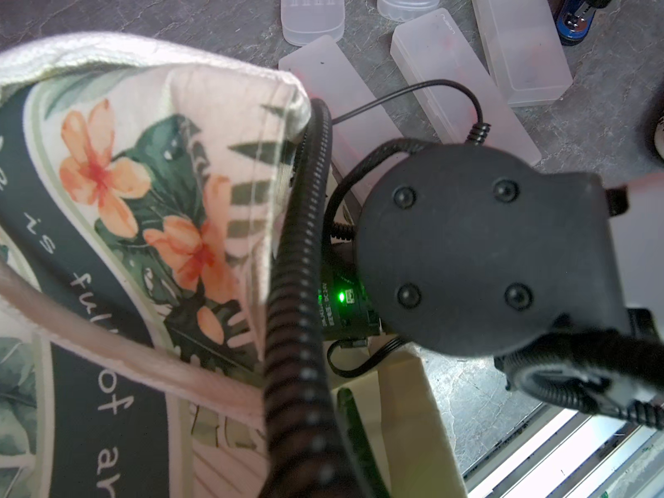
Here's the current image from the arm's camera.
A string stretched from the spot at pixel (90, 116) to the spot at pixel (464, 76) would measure 33.5 centimetres.
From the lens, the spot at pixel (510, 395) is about 26.5 centimetres away.
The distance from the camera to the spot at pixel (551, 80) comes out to 30.9 centimetres.
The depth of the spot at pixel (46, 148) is 10.6 centimetres.
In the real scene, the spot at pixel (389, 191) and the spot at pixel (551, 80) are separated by 35.3 centimetres, point to point.
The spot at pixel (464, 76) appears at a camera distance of 30.5 centimetres.
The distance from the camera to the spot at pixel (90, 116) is 9.8 centimetres.
